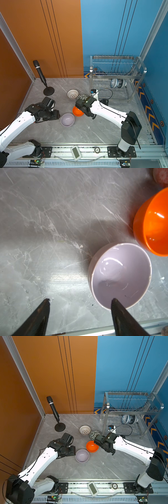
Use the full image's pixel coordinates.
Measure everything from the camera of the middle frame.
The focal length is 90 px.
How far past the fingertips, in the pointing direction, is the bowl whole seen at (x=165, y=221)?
141 mm.
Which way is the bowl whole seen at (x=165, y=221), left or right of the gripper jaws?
Right.
